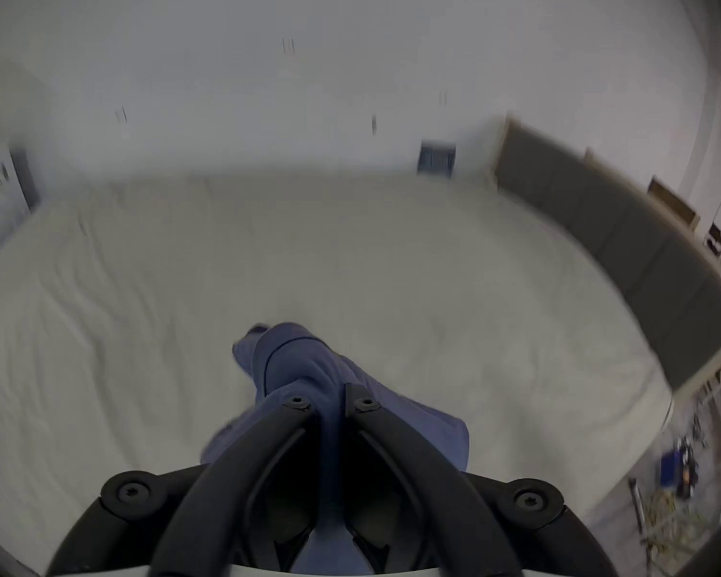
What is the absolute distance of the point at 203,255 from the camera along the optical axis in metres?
0.49

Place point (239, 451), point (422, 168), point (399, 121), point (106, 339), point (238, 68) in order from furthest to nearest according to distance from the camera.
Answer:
point (422, 168) > point (399, 121) > point (238, 68) > point (106, 339) > point (239, 451)

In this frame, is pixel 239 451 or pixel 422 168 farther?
pixel 422 168

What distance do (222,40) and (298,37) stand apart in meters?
0.26

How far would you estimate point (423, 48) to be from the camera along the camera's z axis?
2.375 feet

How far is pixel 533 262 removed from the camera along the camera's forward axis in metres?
0.64

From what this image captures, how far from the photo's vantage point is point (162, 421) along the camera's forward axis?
265 millimetres

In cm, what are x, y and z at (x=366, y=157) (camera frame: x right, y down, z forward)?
(2.9, -51.7, 100.1)

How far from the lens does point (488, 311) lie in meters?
0.50

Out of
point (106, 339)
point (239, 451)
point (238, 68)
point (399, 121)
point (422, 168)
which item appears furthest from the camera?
point (422, 168)

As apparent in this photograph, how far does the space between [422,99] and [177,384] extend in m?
1.14

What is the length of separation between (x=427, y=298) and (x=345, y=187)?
1.574 ft

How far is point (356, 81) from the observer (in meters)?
0.78

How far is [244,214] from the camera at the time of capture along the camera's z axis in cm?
62.3

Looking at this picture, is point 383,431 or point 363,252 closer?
point 383,431

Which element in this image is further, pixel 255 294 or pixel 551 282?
pixel 551 282

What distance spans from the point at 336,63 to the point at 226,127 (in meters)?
0.45

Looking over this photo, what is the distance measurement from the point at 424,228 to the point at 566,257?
459 mm

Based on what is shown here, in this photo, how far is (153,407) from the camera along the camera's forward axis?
273mm

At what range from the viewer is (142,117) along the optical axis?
636 millimetres

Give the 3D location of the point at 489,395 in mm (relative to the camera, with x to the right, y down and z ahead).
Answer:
(200, 168, 380)

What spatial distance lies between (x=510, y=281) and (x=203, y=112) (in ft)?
3.54

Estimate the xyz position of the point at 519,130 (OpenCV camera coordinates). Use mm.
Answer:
(671, -627, 881)
